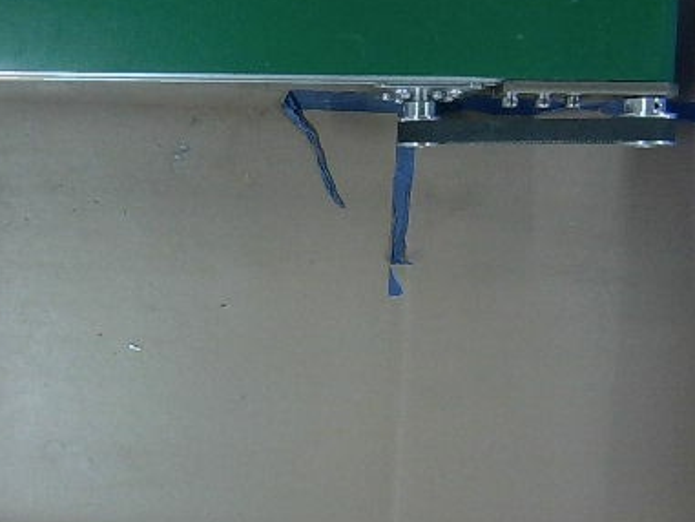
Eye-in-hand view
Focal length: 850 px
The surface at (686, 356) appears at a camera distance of 47.1 cm.
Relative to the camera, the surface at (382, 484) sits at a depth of 47.0 cm.
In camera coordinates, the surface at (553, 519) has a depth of 47.5 cm.
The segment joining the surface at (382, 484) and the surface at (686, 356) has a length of 18.2 cm.
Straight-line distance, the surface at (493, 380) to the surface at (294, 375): 11.0 cm.
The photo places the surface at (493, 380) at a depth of 46.8 cm.
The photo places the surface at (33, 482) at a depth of 46.1 cm.
